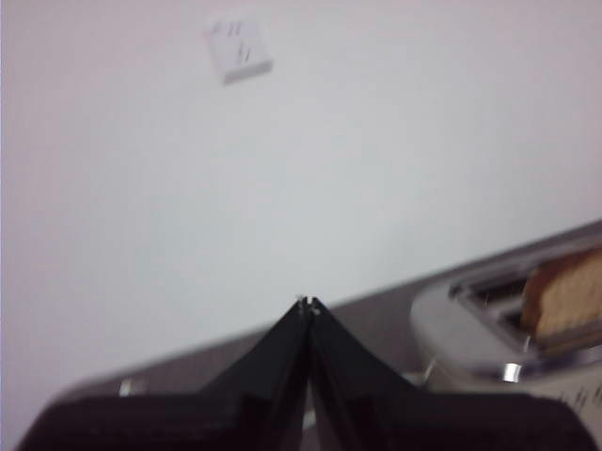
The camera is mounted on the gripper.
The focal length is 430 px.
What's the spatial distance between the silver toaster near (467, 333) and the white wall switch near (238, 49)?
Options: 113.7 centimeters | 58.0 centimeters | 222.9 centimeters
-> 58.0 centimeters
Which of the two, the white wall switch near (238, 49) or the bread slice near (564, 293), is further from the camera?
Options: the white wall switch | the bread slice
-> the white wall switch
